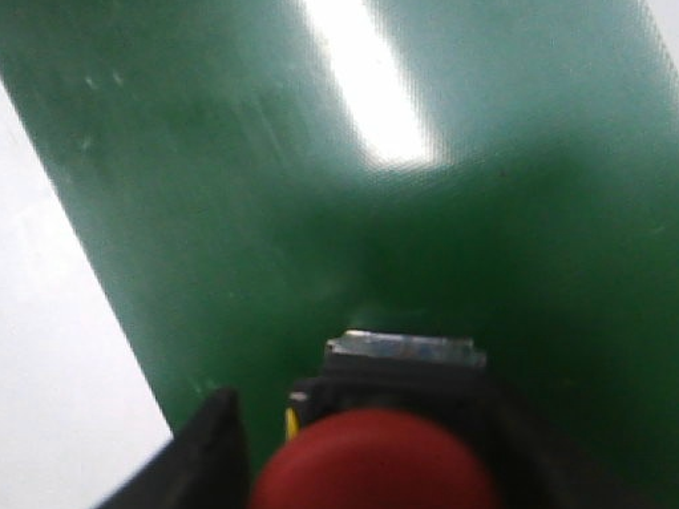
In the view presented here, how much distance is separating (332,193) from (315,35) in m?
0.04

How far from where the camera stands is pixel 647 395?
158mm

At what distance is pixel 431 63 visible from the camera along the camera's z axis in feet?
0.52

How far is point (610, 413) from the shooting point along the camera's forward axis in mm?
159

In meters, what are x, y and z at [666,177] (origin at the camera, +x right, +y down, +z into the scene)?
(0.078, -0.018, 0.156)

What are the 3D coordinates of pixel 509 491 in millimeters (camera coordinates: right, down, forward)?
(24, 33, 92)

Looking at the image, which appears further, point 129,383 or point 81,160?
point 129,383

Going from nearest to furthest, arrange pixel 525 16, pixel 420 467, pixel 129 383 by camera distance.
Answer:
pixel 420 467 → pixel 525 16 → pixel 129 383

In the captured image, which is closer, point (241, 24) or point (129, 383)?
point (241, 24)

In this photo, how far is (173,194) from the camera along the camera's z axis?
171mm

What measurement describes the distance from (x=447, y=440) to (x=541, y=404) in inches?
2.95

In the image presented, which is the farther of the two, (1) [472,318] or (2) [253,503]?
(1) [472,318]

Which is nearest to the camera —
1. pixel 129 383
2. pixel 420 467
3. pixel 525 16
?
pixel 420 467

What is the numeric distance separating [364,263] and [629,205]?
0.07 metres

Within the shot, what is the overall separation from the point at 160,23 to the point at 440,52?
71 millimetres

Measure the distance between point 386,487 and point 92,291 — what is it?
0.19 metres

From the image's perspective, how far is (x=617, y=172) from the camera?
15.7 centimetres

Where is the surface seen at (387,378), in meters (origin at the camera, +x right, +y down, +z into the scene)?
(0.008, 0.021, 0.108)

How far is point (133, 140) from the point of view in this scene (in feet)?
0.56

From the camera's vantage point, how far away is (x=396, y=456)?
92 millimetres

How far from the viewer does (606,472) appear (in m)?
0.08

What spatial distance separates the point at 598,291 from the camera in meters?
0.16

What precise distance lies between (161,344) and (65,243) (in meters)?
0.10
